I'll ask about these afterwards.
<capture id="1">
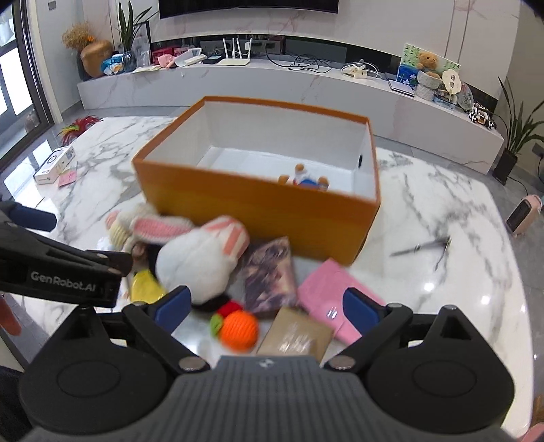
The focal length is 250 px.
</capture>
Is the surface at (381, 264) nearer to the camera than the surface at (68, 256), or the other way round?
the surface at (68, 256)
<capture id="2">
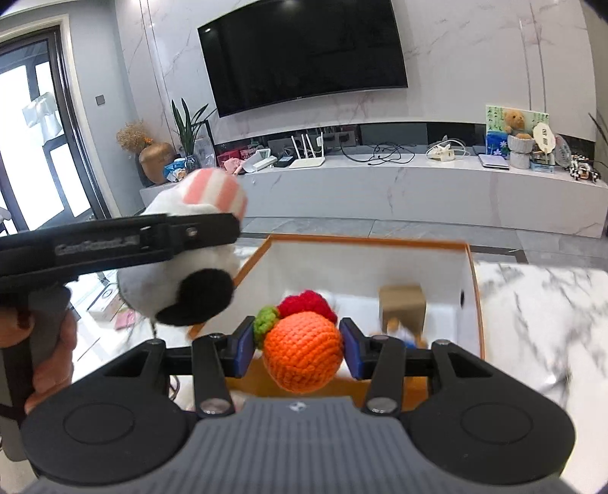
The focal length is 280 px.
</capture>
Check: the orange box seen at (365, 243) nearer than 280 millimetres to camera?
no
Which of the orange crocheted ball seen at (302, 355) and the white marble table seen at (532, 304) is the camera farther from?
the white marble table
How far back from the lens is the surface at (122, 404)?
51 millimetres
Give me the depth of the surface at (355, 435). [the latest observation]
48 millimetres
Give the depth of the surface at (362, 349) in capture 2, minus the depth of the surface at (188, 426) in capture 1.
63 millimetres
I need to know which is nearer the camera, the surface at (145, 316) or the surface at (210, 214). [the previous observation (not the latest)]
the surface at (145, 316)
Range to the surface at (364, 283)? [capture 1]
323 millimetres
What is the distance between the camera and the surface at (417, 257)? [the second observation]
378 millimetres
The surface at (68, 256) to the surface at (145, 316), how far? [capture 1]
59 millimetres
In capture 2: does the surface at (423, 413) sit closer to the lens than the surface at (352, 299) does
yes
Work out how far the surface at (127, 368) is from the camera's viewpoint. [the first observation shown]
47 millimetres
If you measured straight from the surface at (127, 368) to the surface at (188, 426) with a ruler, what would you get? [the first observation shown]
24 millimetres
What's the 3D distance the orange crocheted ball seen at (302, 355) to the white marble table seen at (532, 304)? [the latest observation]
438 millimetres
